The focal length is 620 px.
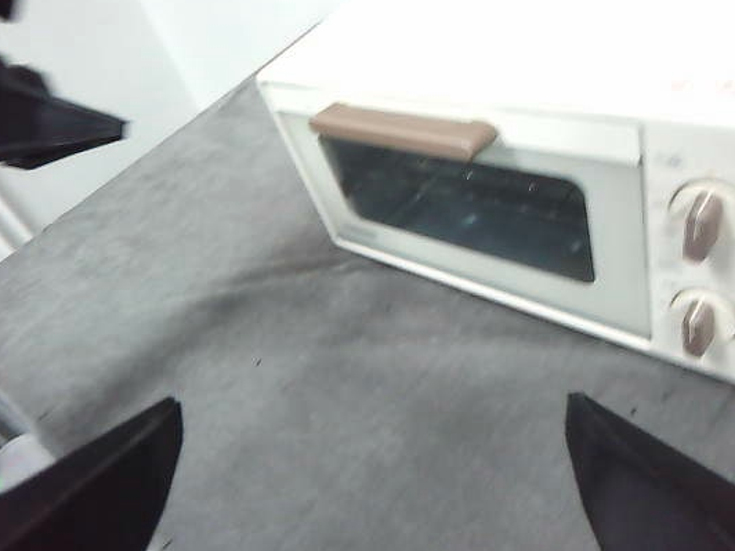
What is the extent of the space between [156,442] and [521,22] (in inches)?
14.42

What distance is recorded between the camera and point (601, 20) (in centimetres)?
36.3

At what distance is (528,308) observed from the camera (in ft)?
1.527

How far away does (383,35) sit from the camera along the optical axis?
45.0 centimetres

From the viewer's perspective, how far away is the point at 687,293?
13.57 inches

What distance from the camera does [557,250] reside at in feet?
1.319

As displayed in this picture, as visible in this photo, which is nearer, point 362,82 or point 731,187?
point 731,187

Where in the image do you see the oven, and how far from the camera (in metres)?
[569, 102], 0.315 metres

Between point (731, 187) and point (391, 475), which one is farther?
point (391, 475)

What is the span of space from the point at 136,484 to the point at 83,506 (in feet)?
0.047

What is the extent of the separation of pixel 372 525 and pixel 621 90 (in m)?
0.300

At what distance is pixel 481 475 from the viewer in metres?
0.408

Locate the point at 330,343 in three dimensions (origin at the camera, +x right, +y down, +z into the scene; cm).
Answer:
(-3.1, 5.8, 53.6)

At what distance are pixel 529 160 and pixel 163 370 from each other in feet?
1.280

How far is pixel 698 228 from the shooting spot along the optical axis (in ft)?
0.947

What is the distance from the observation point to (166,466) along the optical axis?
0.377 ft

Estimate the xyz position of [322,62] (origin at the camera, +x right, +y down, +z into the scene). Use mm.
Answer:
(-33, -155, 453)

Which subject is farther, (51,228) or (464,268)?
(51,228)
